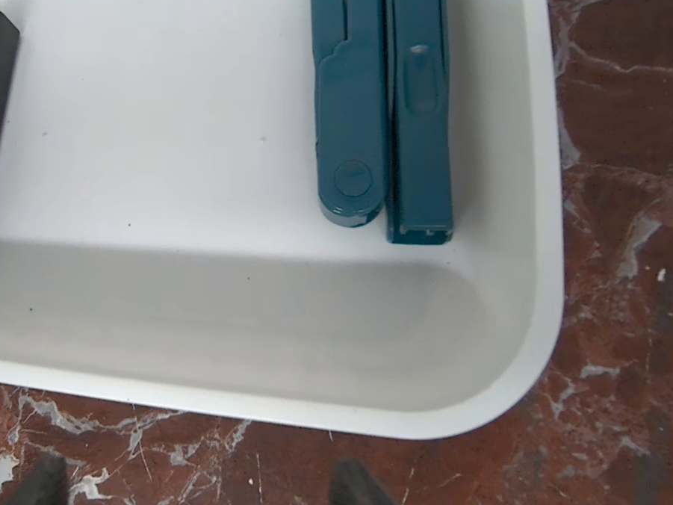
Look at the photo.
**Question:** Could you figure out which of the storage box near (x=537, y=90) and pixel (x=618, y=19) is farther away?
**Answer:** pixel (x=618, y=19)

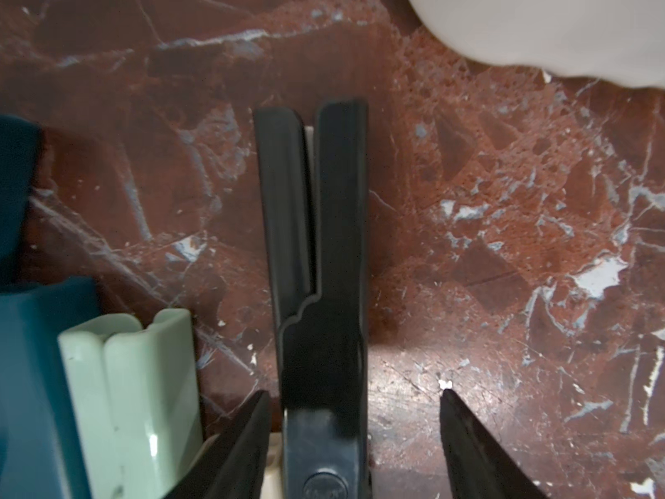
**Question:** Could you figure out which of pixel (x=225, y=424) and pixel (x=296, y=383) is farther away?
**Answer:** pixel (x=225, y=424)

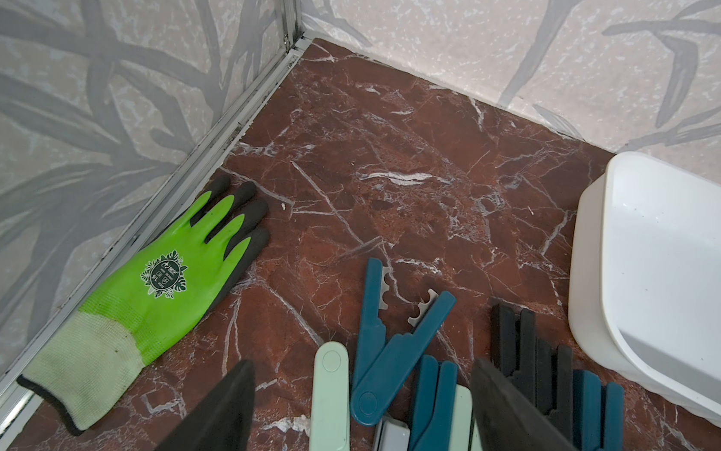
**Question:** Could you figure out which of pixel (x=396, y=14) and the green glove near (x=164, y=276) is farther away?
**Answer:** pixel (x=396, y=14)

